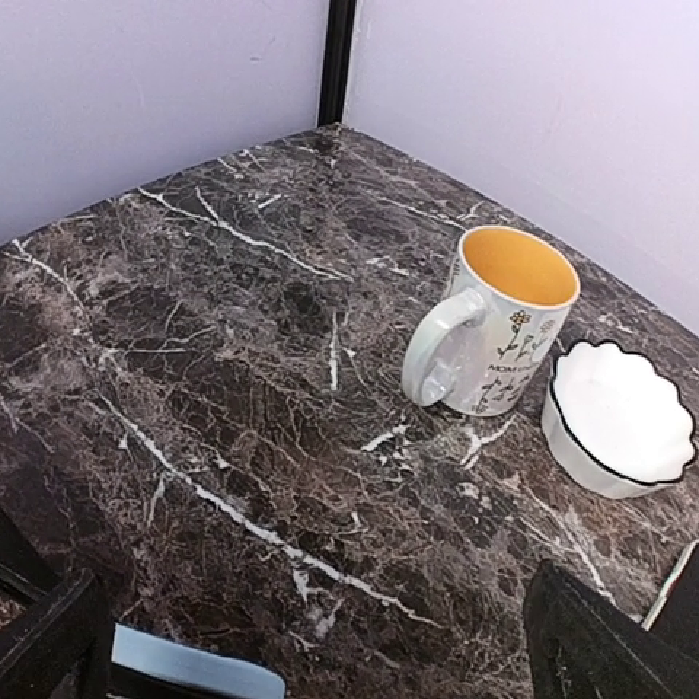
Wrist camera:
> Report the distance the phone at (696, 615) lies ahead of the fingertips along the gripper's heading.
Along where the gripper points, the separation between its tips and the phone at (696, 615) is 8.1 centimeters.
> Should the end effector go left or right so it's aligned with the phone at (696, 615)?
Aligning the TCP with the phone at (696, 615) requires a shift to the right.
